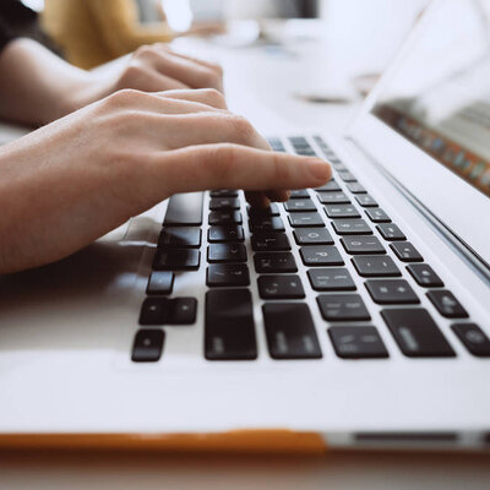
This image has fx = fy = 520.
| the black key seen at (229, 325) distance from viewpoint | 0.173 m |
